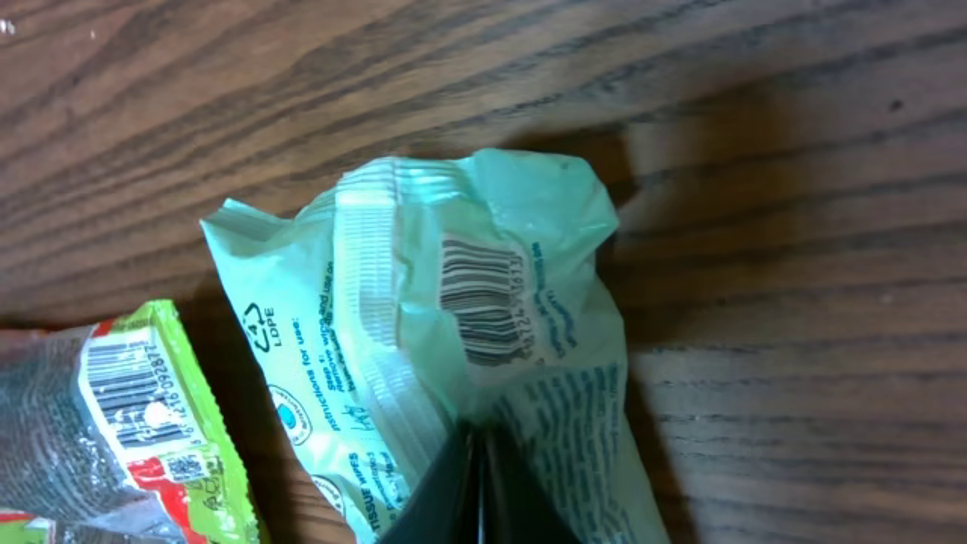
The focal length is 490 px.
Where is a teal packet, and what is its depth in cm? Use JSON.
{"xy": [425, 309], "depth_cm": 9.0}
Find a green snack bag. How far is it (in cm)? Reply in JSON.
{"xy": [123, 463], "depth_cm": 13.4}
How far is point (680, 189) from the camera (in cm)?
9.3
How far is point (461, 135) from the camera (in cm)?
10.4
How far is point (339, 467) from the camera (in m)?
0.100
